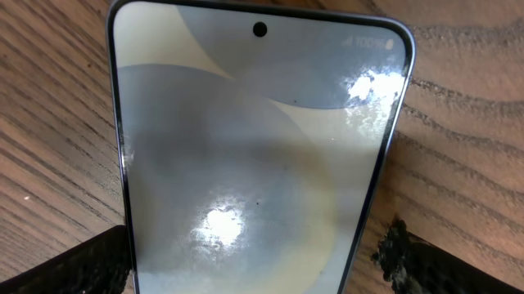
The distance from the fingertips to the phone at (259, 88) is 5.5 cm.
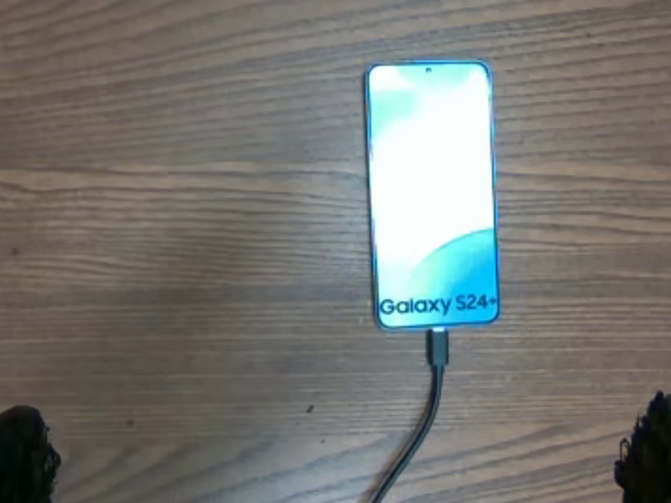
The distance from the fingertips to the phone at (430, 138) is 28.6 cm.
